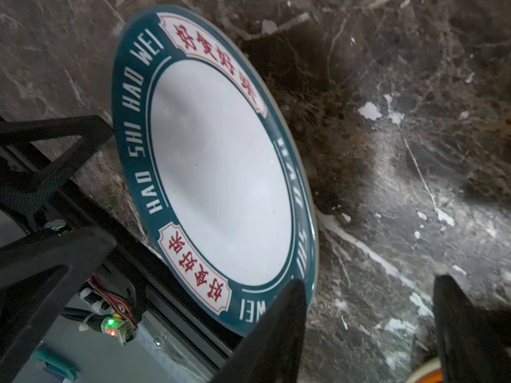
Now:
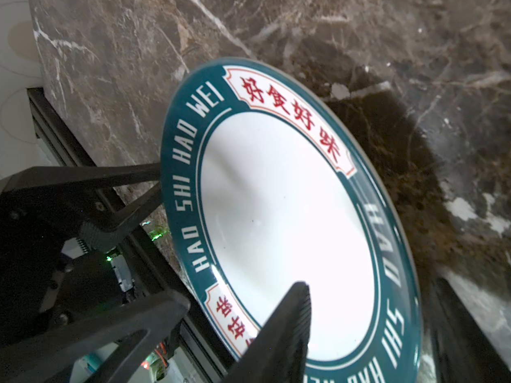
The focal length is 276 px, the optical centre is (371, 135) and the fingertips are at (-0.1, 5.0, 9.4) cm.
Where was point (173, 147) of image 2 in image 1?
[122, 94]
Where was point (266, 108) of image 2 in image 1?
[199, 55]
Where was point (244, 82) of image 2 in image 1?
[177, 29]
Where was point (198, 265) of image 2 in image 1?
[152, 207]
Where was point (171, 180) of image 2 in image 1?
[122, 126]
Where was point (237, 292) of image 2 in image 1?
[187, 231]
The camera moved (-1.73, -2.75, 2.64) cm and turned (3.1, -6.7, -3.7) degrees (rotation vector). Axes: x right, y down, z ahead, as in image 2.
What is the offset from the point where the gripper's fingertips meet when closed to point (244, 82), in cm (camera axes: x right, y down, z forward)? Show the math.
Match in image 1: (177, 29)
Lens distortion: small, but non-square pixels can throw off triangulation
Depth ≈ 12.1 cm
Right of the camera = (x − centre x) × depth / focal length = (244 − 371) × 12.1 / 276 = -5.6 cm
Down from the camera = (y − centre y) × depth / focal length = (82 − 135) × 12.1 / 276 = -2.3 cm
Offset = (right, down, depth) − fingertips = (-5.6, -2.3, 12.1) − (-0.1, 5.0, 9.4) = (-5.5, -7.3, 2.7) cm
Between the fingers? no
